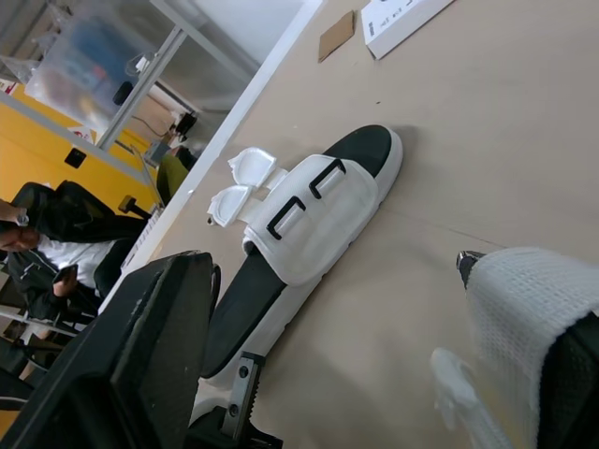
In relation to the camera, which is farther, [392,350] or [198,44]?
[198,44]

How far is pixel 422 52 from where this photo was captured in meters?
0.357

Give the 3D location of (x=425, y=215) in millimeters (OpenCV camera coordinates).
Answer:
(87, -8, 255)

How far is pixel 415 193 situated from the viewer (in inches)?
10.69

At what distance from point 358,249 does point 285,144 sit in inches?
9.10

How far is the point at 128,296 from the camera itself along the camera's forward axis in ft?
0.228

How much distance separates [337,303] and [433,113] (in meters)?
0.173

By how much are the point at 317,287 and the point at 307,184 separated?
8.6cm

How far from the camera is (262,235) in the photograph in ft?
0.830

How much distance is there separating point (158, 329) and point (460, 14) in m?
0.399

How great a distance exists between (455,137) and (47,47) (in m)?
1.267

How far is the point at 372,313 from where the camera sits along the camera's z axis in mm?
247

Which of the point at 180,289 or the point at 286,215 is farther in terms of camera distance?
the point at 286,215

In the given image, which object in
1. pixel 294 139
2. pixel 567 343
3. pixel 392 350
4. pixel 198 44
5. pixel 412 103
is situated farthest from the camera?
pixel 198 44

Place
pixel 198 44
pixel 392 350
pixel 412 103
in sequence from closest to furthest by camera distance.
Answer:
pixel 392 350
pixel 412 103
pixel 198 44

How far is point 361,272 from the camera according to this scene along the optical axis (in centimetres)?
27.0

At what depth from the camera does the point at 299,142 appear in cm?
44.4

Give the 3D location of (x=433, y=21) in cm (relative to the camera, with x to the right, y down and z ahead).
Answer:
(13.7, -21.2, 37.1)

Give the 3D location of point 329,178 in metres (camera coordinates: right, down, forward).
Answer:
(0.021, -0.035, 0.258)

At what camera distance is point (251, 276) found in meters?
0.315

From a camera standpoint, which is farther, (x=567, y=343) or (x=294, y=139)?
(x=294, y=139)

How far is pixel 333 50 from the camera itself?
0.513 m

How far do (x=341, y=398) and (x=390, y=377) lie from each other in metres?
0.038
